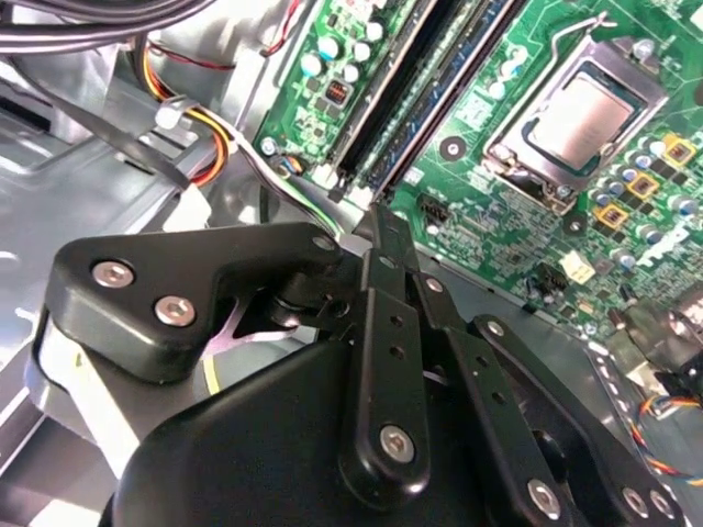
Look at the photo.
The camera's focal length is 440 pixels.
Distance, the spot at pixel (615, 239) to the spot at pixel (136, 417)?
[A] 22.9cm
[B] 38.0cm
[A] 22.9cm
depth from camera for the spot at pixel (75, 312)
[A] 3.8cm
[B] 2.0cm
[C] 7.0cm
[C] 7.0cm
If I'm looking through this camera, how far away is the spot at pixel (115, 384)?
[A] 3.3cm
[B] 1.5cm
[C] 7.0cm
[C] 7.0cm
